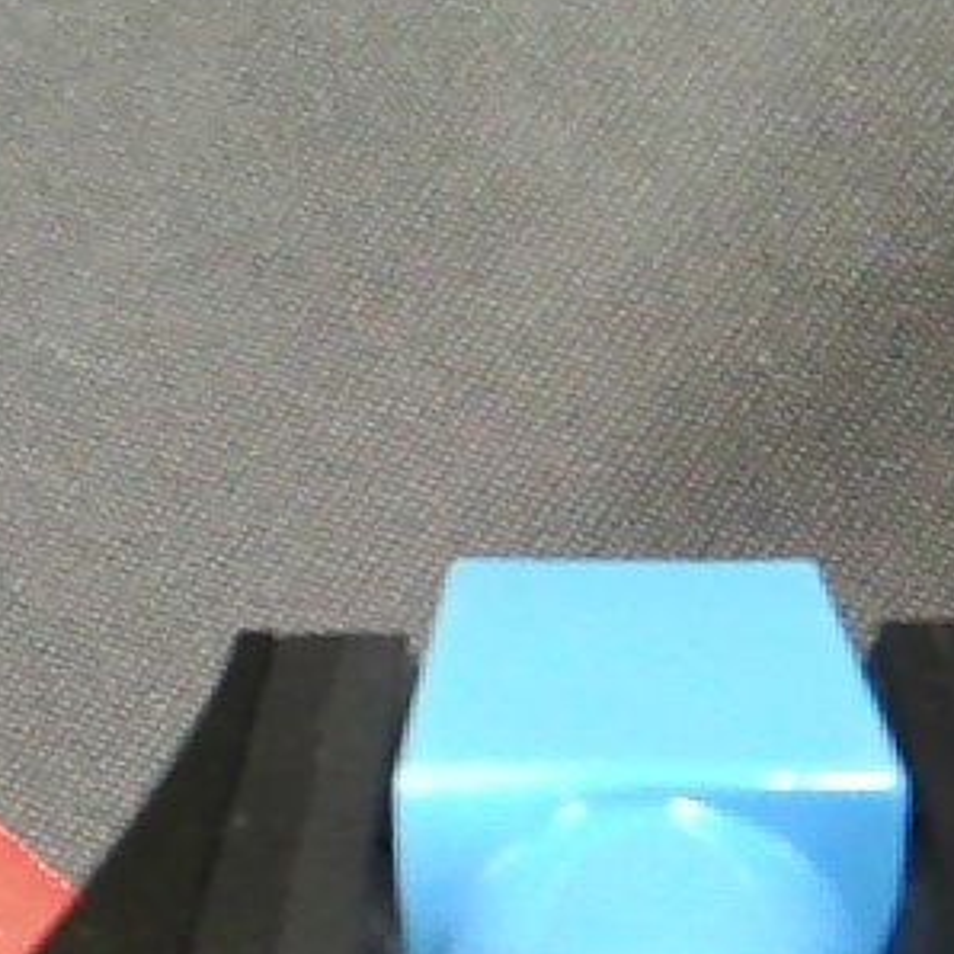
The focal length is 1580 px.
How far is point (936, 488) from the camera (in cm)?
27.2
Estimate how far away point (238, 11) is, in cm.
30.0
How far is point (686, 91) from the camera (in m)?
0.288
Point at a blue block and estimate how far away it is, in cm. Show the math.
Pixel: (654, 789)
Opposite edges: (398, 849), (901, 849)
Size in the image = 901 − 398 = 503 px
Physical size ≈ 2.8 cm
Distance from the camera = focal length × physical size / size in the image = 1580 × 2.8 / 503 = 8.8 cm
